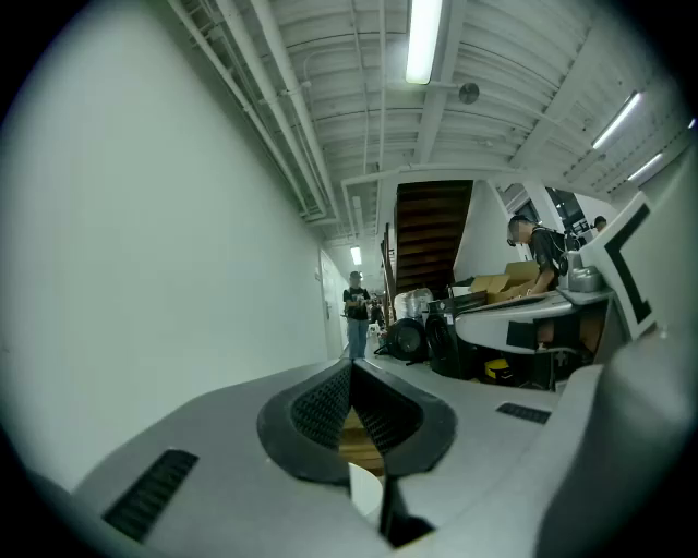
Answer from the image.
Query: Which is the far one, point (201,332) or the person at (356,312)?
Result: The person at (356,312).
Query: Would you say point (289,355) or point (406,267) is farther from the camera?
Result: Point (406,267).
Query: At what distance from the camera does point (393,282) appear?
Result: 361 centimeters.
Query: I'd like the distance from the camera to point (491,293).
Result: 158 centimeters.
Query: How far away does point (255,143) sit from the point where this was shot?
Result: 109 centimeters.
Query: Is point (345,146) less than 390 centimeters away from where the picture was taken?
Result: Yes.
